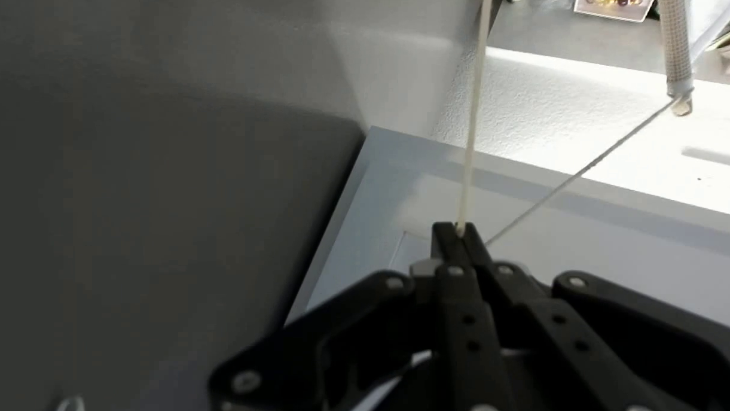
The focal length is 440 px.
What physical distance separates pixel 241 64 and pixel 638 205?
30.8 centimetres

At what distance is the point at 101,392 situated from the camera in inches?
10.01

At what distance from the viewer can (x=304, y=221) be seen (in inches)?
15.69

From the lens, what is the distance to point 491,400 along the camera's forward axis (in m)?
0.07

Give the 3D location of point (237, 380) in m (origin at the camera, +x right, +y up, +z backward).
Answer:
(-0.025, -0.034, -0.086)

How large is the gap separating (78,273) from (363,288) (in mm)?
172

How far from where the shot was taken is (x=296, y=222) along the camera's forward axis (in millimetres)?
388

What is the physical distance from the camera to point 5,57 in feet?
0.53

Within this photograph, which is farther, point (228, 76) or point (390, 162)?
point (390, 162)

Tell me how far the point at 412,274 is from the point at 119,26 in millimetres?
167

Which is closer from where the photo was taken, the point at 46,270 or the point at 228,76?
the point at 46,270

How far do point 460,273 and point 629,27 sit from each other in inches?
30.18

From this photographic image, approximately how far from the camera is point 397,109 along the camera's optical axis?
538 millimetres

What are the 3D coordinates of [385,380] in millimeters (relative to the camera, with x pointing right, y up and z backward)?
(5, -46, -116)

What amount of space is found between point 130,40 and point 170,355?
0.660 feet

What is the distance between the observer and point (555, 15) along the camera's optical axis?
2.454ft

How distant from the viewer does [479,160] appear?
1.290ft

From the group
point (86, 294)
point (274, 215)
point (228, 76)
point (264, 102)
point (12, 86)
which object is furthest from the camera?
point (274, 215)

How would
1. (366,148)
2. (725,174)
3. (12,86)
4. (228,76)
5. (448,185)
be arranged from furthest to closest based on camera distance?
(725,174), (366,148), (448,185), (228,76), (12,86)

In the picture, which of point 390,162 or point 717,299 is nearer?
point 717,299

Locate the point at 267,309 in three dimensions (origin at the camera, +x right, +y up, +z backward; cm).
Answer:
(-8.6, -9.2, -38.9)

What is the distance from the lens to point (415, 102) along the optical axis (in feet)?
1.98

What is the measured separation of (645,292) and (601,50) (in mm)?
535
